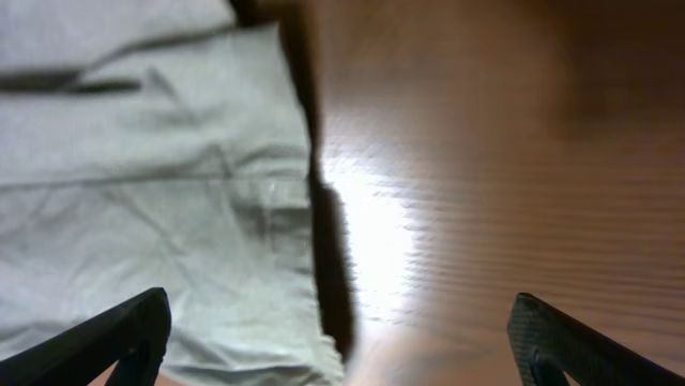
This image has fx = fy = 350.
**Work out how far pixel column 258, row 346 is from the camera's viewpoint. Use inches.**
Roughly 8.7 in

**Do you think pixel column 400, row 285 or pixel column 221, row 17 is closer to the camera?**
Pixel column 221, row 17

**Can you see whether pixel column 609, row 328 or pixel column 250, row 27 is farther from the camera?**
Pixel column 609, row 328

**checking depth order, pixel column 60, row 57 or pixel column 328, row 72 nearer the camera?**
Pixel column 328, row 72

**Measure how far pixel column 328, row 72 and pixel column 221, row 17 are from each other. Use inches.**
Roughly 1.9 in

